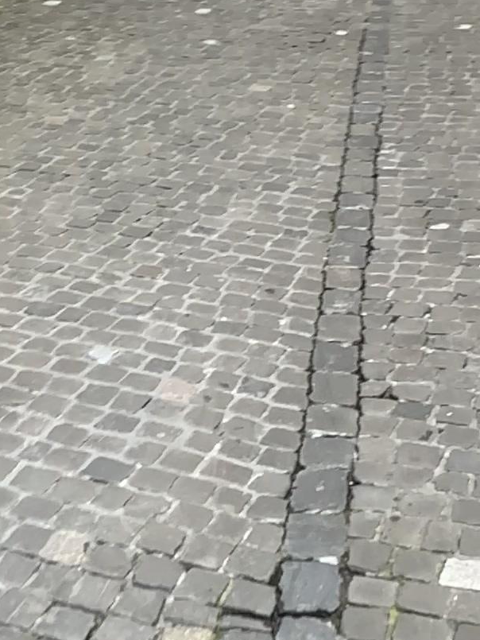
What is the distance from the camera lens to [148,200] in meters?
4.56

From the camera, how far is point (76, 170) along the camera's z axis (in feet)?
15.9

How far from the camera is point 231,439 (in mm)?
3097

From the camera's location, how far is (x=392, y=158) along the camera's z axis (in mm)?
4991

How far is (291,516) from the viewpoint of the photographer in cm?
281

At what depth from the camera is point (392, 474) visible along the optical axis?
2950 millimetres

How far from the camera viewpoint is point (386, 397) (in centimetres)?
329

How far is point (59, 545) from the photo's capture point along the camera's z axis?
8.77 feet

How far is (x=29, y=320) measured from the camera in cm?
364
